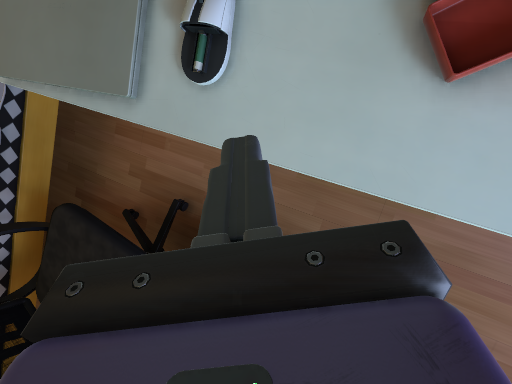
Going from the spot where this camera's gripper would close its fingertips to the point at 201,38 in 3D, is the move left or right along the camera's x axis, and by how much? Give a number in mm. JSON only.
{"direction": "left", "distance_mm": 61}

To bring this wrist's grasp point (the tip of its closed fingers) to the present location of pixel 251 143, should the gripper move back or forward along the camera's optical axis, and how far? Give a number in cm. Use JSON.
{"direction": "back", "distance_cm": 1.9}

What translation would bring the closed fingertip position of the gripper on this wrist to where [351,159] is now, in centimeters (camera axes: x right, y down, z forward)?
(11.4, -1.6, 13.7)

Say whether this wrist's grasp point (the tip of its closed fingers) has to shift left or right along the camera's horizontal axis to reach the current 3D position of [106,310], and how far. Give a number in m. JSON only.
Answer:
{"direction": "left", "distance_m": 0.028}

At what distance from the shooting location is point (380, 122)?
275mm

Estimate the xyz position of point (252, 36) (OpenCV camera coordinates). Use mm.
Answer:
(-4, -193, 319)

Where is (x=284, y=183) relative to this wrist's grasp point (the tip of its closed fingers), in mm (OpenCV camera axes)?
(128, -16, 942)

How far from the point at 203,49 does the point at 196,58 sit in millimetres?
14

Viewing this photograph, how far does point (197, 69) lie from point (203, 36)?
40 mm

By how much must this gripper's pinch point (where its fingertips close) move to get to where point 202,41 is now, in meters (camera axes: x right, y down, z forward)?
(-0.060, -0.169, 0.171)

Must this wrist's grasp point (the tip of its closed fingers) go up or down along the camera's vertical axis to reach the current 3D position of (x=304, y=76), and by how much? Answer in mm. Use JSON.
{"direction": "up", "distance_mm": 115}

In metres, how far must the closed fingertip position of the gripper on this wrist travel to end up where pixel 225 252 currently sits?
0.092

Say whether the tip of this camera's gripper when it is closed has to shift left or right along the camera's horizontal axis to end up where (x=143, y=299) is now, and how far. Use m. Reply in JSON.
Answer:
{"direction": "left", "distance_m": 0.019}

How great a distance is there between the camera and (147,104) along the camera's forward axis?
389 mm

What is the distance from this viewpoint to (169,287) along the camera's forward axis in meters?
0.061

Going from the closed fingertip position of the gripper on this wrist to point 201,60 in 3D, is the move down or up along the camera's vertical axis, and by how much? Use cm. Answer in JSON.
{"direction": "up", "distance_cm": 14.8}

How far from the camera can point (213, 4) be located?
11.86 inches

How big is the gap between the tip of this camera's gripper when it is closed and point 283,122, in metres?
0.179

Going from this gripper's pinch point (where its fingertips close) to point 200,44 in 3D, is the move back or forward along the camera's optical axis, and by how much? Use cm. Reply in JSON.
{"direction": "forward", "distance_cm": 17.1}
